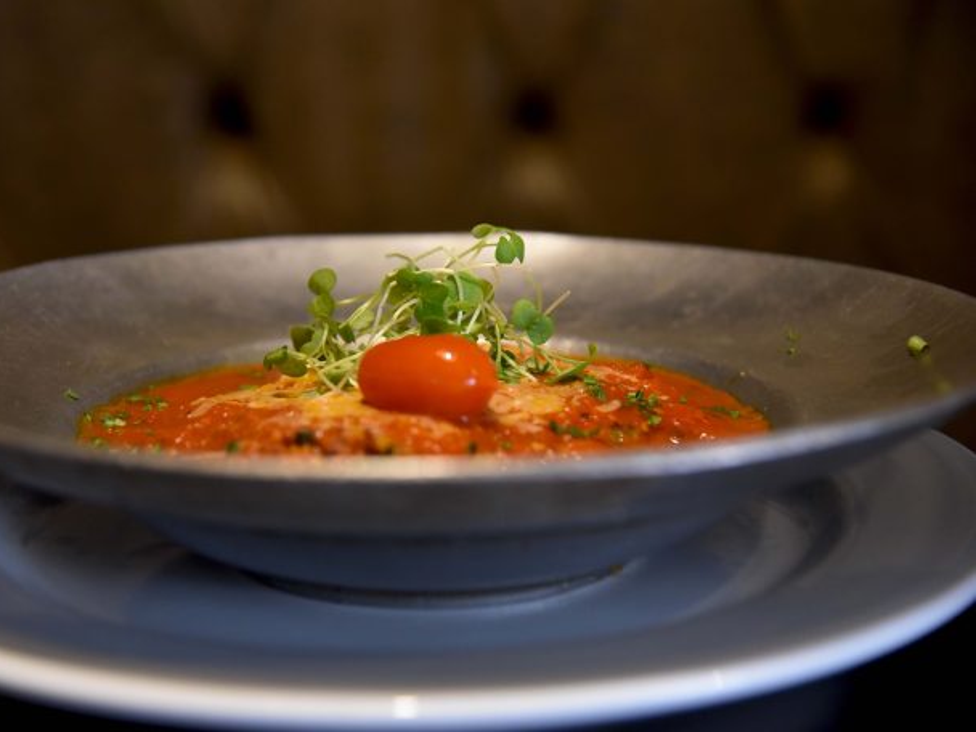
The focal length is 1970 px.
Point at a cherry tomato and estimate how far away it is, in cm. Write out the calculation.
Position in the image: (429, 376)
Endpoints: (360, 373), (496, 381)
Size in the image = sqrt((496 - 360)^2 + (381 - 373)^2) = 136 px
True size: about 2.8 cm
Distance from the camera = focal length * true size / size in the image = 1970 * 2.8 / 136 = 40.6 cm
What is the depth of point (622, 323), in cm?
52.2
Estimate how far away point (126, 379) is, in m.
0.476
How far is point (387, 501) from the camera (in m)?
0.328
